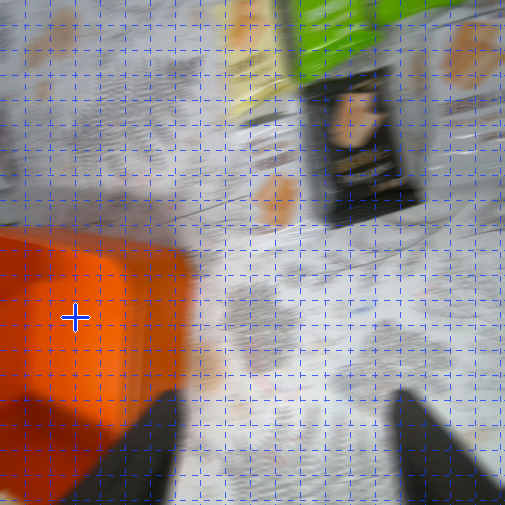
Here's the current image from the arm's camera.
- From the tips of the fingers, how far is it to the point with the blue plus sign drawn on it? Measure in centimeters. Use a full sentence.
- The point with the blue plus sign drawn on it lies roughly 27.4 cm from the fingertips.
